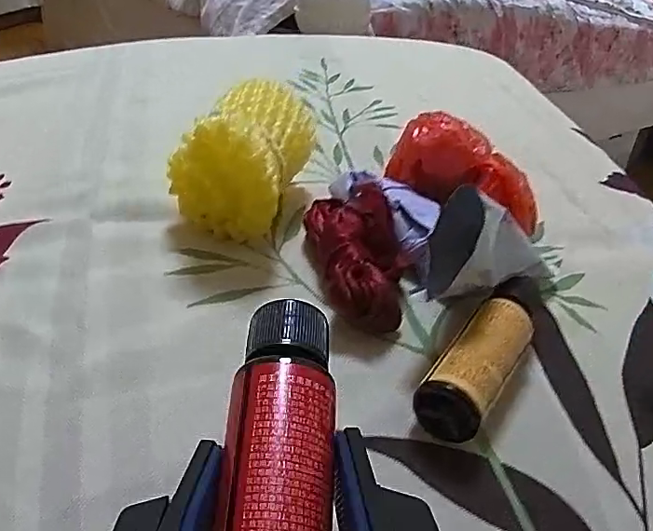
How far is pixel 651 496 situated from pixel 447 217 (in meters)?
0.122

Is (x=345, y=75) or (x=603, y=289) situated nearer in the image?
(x=603, y=289)

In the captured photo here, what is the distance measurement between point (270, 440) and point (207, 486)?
0.016 m

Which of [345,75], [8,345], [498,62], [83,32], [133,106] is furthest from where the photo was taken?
[83,32]

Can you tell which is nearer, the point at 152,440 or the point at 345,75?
the point at 152,440

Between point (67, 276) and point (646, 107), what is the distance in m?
1.651

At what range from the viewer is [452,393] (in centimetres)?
16.2

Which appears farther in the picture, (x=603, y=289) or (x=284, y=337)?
(x=603, y=289)

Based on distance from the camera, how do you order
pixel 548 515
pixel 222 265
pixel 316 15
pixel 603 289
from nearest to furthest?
pixel 548 515, pixel 222 265, pixel 603 289, pixel 316 15

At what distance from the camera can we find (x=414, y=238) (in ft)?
0.740

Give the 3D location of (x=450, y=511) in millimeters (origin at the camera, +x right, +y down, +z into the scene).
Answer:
(38, 72, 156)

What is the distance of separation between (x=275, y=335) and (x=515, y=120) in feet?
1.022

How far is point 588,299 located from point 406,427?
11.8 cm

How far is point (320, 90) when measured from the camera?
0.364 meters

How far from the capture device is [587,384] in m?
0.201

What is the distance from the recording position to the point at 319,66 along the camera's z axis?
0.399 metres

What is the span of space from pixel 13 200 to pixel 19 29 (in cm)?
273.8

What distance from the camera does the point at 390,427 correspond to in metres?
0.177

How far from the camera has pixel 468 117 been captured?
36.4cm

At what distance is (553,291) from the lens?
0.789 ft

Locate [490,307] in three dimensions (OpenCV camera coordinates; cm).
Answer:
(5.7, 1.4, 19.4)

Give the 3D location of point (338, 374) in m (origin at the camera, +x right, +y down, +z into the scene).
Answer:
(0.004, 0.037, 0.190)

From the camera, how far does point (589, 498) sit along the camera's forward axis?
16.3cm
